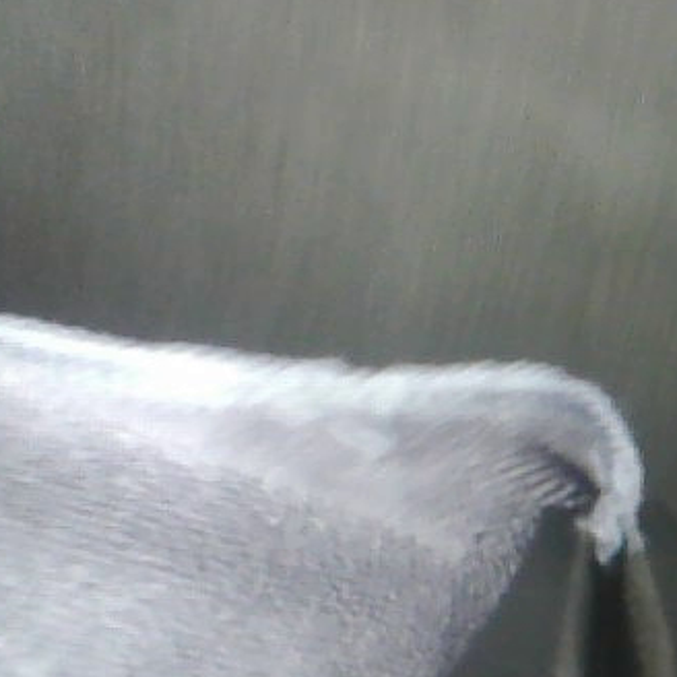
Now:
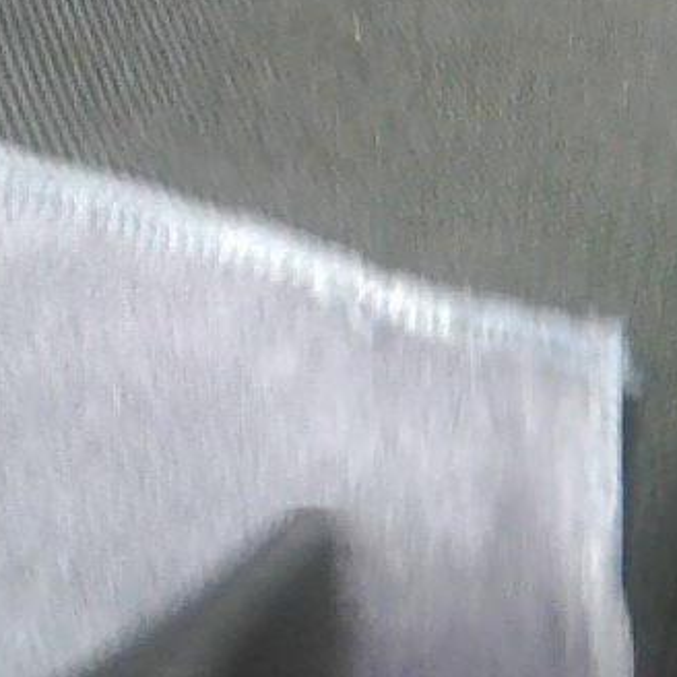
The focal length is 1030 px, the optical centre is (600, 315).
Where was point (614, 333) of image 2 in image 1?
moved
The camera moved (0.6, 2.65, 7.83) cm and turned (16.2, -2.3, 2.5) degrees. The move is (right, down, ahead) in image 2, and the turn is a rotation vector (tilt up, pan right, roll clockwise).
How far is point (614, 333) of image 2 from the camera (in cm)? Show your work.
Same point in image 1: it moved, so can't triangulate
Estimated depth ≈ 16.5 cm
